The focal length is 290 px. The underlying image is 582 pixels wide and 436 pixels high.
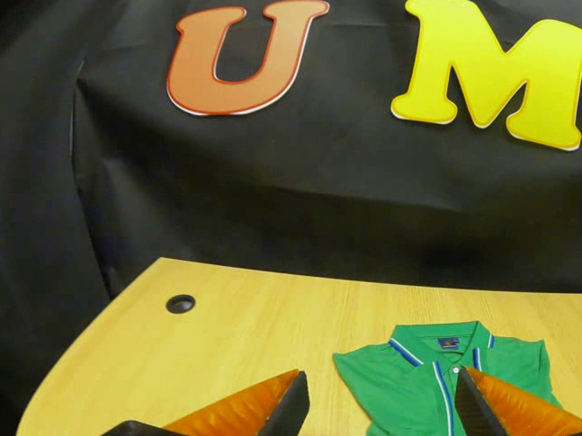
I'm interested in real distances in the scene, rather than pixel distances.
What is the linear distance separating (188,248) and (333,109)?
14.41 inches

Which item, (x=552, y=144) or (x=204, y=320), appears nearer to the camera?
(x=552, y=144)

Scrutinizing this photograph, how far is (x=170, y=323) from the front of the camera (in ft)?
1.330

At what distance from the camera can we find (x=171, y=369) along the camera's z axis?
0.318 metres

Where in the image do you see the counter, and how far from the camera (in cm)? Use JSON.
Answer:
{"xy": [243, 339], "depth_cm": 36.5}

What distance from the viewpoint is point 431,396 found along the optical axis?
231 millimetres

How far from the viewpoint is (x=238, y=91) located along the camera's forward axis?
374 mm

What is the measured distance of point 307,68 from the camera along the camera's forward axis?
33.7cm

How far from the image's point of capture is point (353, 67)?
0.320 m

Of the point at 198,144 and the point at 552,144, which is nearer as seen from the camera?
the point at 552,144

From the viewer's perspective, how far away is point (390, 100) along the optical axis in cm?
31.9

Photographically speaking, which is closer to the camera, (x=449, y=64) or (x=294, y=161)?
(x=449, y=64)

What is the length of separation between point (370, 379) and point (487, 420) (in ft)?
0.790

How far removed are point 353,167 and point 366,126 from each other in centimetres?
6.4

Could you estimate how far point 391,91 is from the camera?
1.031 ft

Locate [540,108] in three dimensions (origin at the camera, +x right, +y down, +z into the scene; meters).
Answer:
(0.291, -0.185, 0.245)

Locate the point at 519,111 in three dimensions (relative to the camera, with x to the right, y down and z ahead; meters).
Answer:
(0.264, -0.173, 0.260)

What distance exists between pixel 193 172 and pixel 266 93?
0.175 meters
